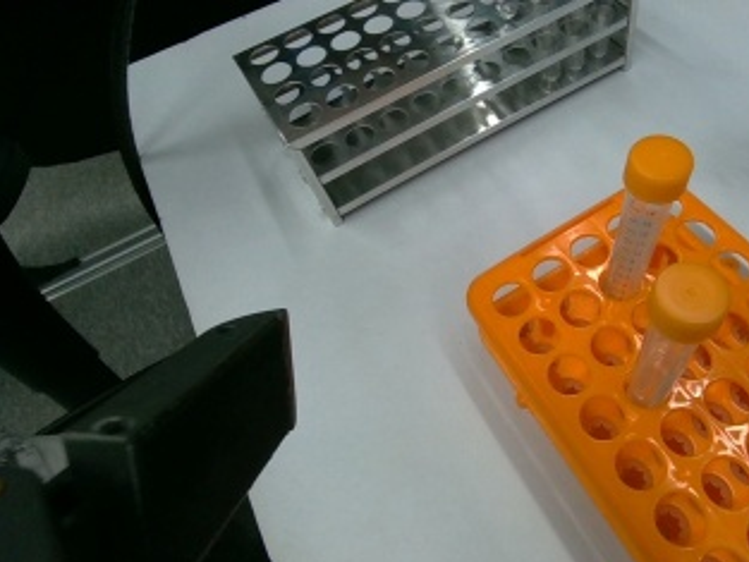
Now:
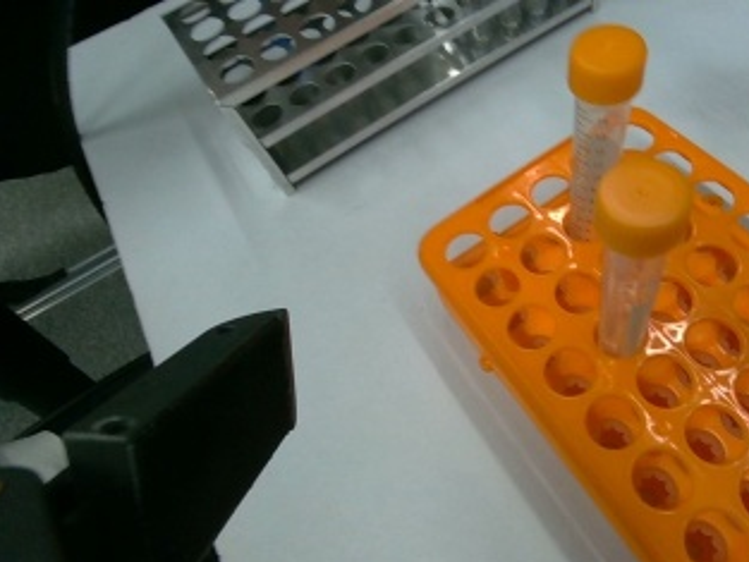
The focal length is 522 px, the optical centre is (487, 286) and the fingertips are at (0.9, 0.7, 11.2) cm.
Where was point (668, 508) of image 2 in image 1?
[684, 544]
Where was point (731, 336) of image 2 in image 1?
[742, 392]
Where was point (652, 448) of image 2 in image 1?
[671, 491]
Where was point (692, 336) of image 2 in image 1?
[709, 390]
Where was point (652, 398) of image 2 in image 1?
[671, 444]
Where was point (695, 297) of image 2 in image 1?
[713, 358]
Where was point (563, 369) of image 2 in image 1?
[591, 411]
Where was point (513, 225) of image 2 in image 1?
[549, 274]
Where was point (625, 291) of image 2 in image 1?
[658, 353]
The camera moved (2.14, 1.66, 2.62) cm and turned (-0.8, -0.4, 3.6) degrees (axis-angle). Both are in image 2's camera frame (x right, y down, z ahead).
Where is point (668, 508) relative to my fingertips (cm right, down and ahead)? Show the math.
Match in image 1: (684, 544)
Lens distortion: small
Without the rotation = (684, 544) rotated by (0.8, 0.4, -3.6) degrees = (702, 523)
Parallax in x = 702 - 668 = 34 px
Pixels from centre = 702 - 487 = 215 px
Depth = (focal length * move right - pixels from centre * move ahead) / parallax = (522 * 2.14 - 215 * 2.62) / 34 = (1117.08 - 563.3) / 34 = 553.78 / 34 = 16.3 cm
Right of the camera = (x - centre x) * depth / focal length = (668 - 487) * 16.3 / 522 = 5.7 cm
Down from the camera = (y - centre y) * depth / focal length = (508 - 286) * 16.3 / 522 = 6.9 cm
From the fingertips = (right, down, depth) - fingertips = (5.7, 6.9, 16.3) - (0.9, 0.7, 11.2) = (4.8, 6.2, 5.1) cm
Between the fingers? no
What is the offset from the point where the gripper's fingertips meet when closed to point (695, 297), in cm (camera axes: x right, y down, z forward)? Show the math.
Match in image 1: (713, 358)
Lens distortion: small
Without the rotation = (713, 358) rotated by (0.8, 0.4, -3.6) degrees = (721, 336)
Parallax in y = 336 - 297 = 39 px
Pixels from centre = 336 - 286 = 50 px
Depth = (focal length * move down - pixels from centre * move ahead) / parallax = (522 * 1.66 - 50 * 2.62) / 39 = (866.52 - 131) / 39 = 735.52 / 39 = 18.9 cm
Right of the camera = (x - centre x) * depth / focal length = (695 - 487) * 18.9 / 522 = 7.5 cm
Down from the camera = (y - centre y) * depth / focal length = (297 - 286) * 18.9 / 522 = 0.4 cm
From the fingertips = (right, down, depth) - fingertips = (7.5, 0.4, 18.9) - (0.9, 0.7, 11.2) = (6.6, -0.3, 7.7) cm
Between the fingers? no
